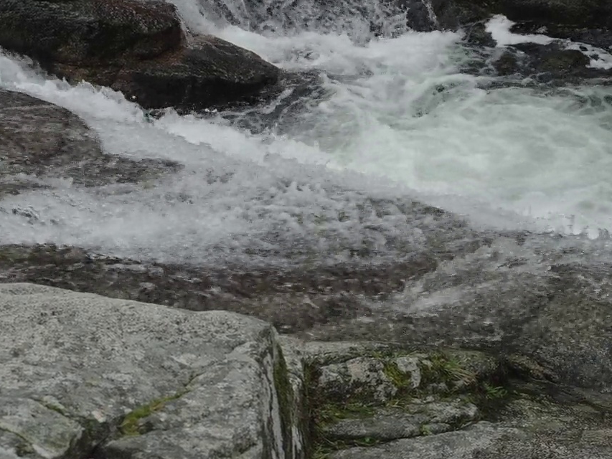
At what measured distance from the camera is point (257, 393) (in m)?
3.59

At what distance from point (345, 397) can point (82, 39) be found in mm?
8263

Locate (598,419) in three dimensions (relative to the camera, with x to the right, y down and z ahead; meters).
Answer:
(1.90, 1.24, 4.88)

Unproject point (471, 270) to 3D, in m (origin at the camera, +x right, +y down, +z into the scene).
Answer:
(1.50, 0.37, 6.84)

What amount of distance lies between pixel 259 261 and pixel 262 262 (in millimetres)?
42

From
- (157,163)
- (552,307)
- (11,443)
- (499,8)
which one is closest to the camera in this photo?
(11,443)

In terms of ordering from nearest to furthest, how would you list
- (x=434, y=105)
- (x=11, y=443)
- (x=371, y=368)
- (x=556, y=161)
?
(x=11, y=443)
(x=371, y=368)
(x=556, y=161)
(x=434, y=105)

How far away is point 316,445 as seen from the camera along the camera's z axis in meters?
4.43

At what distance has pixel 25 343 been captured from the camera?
3.57 m

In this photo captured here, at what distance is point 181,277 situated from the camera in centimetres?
660

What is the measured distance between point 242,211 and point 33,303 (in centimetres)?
386

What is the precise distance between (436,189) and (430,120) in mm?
2746

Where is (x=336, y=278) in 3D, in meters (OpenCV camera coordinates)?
(0.28, 0.44, 6.73)

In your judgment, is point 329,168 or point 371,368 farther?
point 329,168

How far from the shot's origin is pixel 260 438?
3.37 m

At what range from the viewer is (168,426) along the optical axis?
10.8 ft

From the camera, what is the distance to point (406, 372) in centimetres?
506

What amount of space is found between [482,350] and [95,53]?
792cm

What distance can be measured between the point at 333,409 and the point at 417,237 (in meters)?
3.07

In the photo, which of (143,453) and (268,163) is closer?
(143,453)

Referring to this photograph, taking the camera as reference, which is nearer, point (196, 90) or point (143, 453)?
point (143, 453)

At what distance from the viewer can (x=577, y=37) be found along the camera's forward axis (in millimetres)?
14482

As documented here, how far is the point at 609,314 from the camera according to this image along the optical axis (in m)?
5.96
